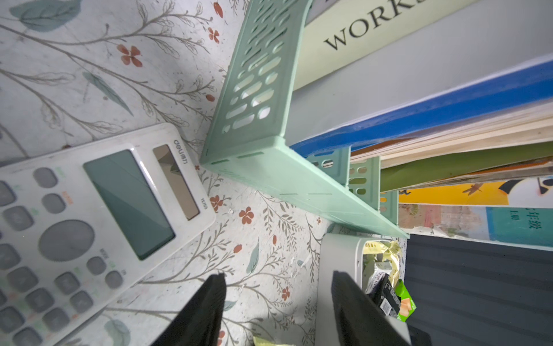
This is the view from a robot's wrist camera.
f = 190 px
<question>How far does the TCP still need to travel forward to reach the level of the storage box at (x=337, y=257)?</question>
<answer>12.2 cm.</answer>
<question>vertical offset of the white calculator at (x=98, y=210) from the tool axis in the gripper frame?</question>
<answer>Up by 2.4 cm.</answer>
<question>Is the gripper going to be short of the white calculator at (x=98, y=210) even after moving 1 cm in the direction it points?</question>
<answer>Yes.</answer>
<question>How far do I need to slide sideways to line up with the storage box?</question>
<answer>Right by 8.4 cm.</answer>
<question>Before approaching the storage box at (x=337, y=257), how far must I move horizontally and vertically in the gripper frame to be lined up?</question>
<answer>Right by 8.4 cm, down by 12.5 cm.</answer>
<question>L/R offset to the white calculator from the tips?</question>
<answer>Left by 9.5 cm.</answer>
